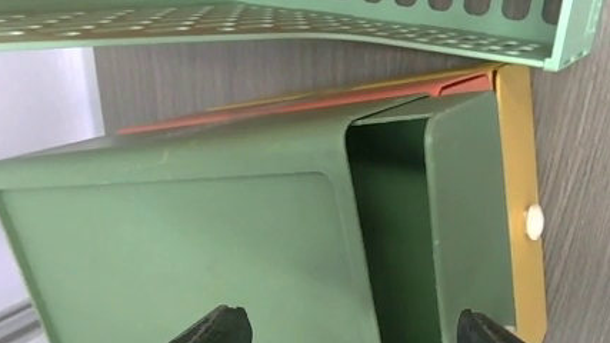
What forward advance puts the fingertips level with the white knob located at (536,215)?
14.5 cm
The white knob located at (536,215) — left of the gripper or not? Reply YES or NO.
NO
